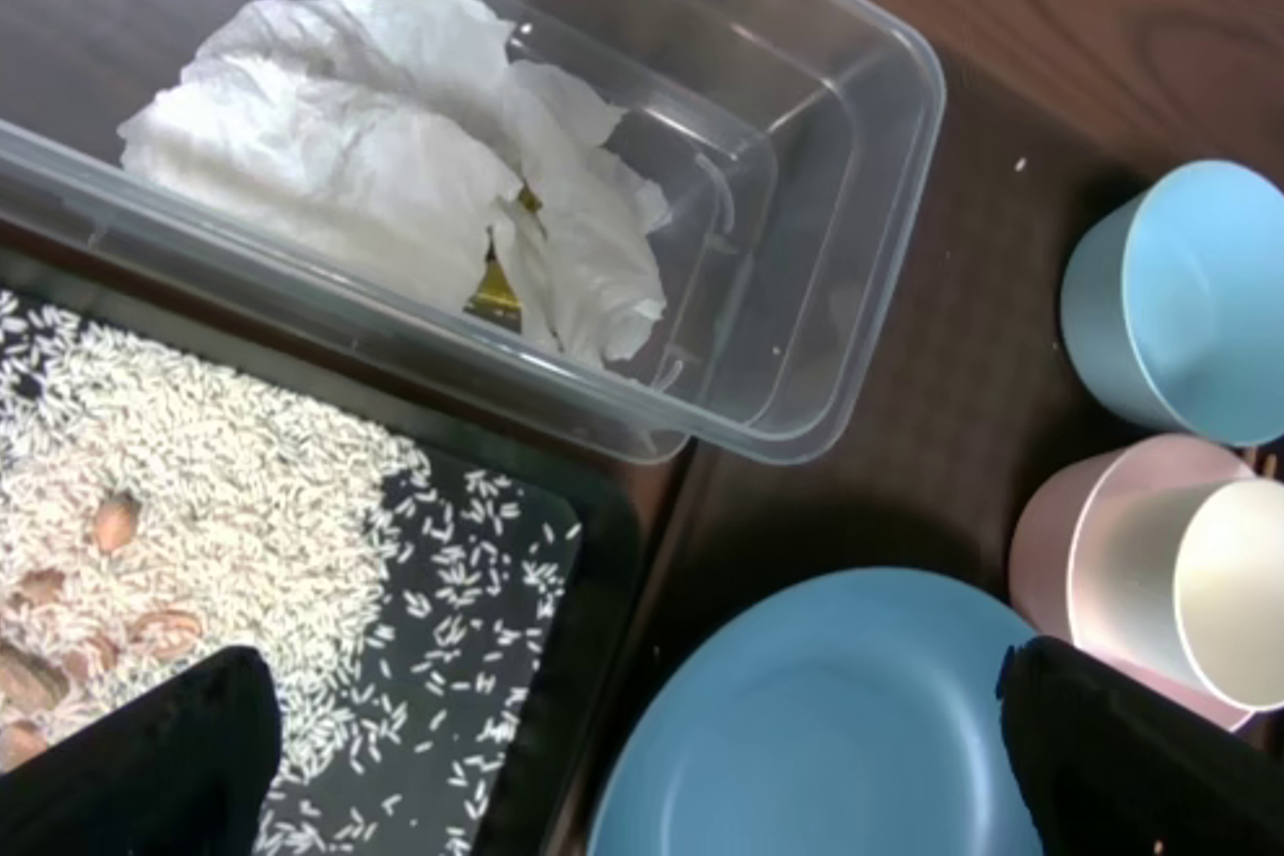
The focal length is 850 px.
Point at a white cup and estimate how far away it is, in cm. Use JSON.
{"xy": [1212, 574], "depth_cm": 28.7}
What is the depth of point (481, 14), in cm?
27.7
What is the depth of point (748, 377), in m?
0.283
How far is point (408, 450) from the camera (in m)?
0.283
